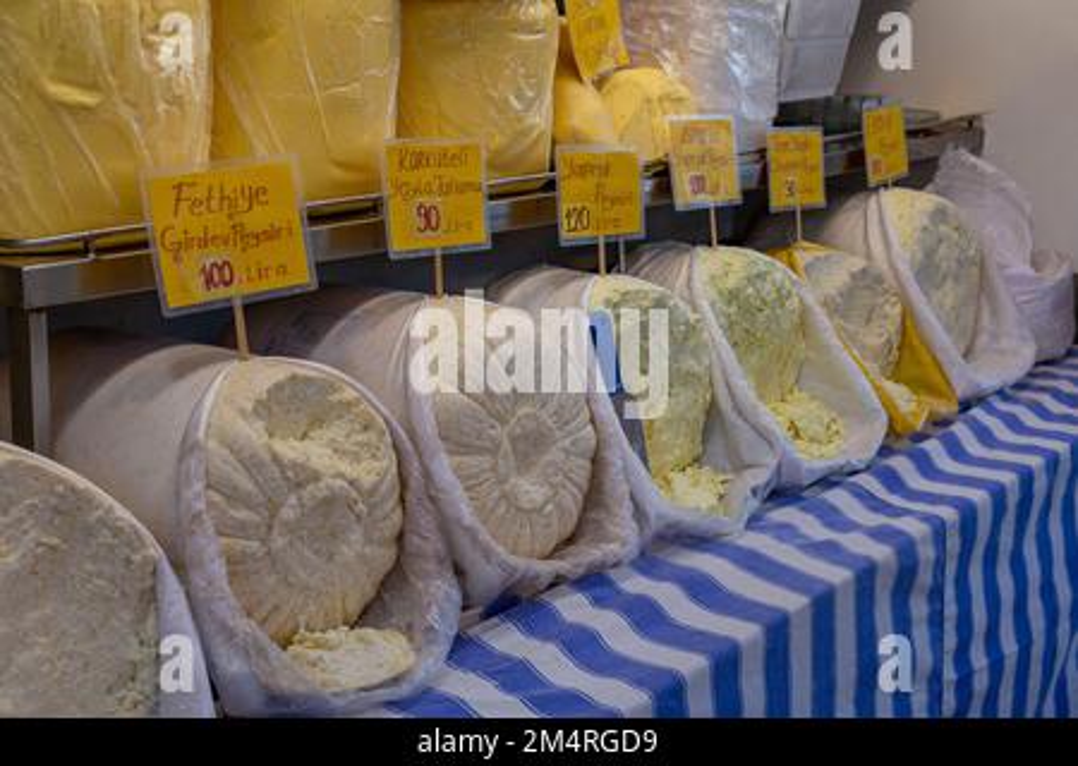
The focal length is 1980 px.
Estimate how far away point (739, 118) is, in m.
2.90
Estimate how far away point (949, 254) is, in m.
3.20
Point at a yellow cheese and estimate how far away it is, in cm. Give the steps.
Location: (578, 104)
Edges: (561, 25), (590, 142)
Size in the image = √((590 - 561)² + (142 - 25)²) = 121 px
Physical size ≈ 16.1 cm
Distance from the camera = focal length · physical size / size in the image = 1980 · 16.1 / 121 = 263.5 cm
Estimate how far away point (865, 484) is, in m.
2.75
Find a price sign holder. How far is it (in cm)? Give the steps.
Location: (228, 238)
Edges: (154, 252), (305, 221)
Size in the image = √((305 - 154)² + (252 - 221)²) = 154 px
Physical size ≈ 16.3 cm
Distance from the camera = focal length · physical size / size in the image = 1980 · 16.3 / 154 = 209.6 cm
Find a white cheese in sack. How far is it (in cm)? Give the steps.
Location: (303, 508)
Edges: (274, 362), (338, 688)
Size in the image = √((338 - 274)² + (688 - 362)²) = 332 px
Physical size ≈ 34.9 cm
Distance from the camera = focal length · physical size / size in the image = 1980 · 34.9 / 332 = 208.1 cm
